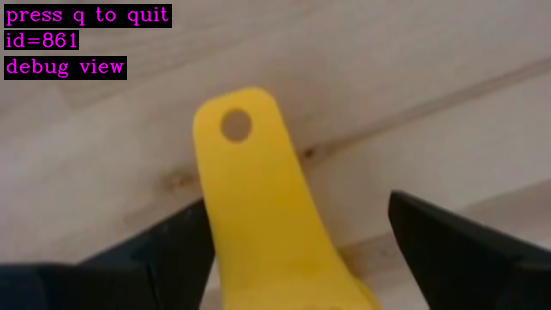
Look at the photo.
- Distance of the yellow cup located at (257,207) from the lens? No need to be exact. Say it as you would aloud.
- nine centimetres
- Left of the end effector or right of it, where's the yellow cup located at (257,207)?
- left
